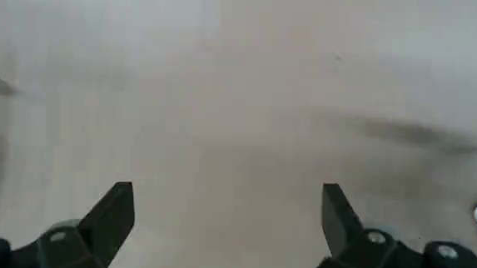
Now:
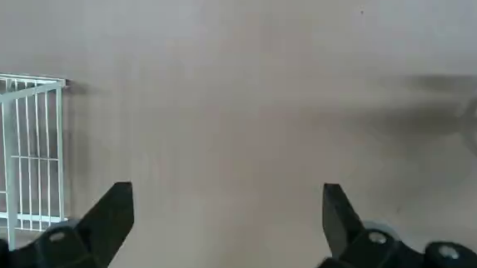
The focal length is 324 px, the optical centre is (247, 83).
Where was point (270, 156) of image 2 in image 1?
[207, 196]
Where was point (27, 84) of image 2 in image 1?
out of view
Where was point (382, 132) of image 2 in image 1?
hidden
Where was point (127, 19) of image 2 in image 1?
[65, 17]
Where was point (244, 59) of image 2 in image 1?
[192, 84]
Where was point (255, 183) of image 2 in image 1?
[187, 223]
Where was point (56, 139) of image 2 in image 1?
out of view
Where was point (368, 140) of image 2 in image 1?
hidden
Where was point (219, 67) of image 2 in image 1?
[163, 88]
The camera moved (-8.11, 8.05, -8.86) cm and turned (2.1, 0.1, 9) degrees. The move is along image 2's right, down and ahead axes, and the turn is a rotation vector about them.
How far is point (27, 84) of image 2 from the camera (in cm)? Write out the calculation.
Match in image 1: out of view, so can't triangulate
Estimated depth ~ 63.1 cm
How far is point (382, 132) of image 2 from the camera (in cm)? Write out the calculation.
Match in image 1: hidden, so can't triangulate
Estimated depth ~ 61.8 cm
